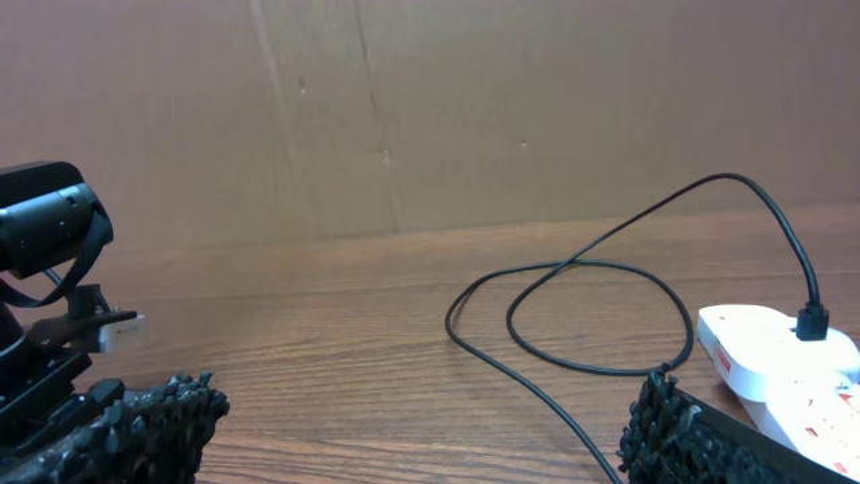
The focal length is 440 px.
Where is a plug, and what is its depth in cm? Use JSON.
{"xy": [813, 316], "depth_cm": 27.0}
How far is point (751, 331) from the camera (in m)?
0.298
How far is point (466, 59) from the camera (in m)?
0.547
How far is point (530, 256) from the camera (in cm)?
53.0
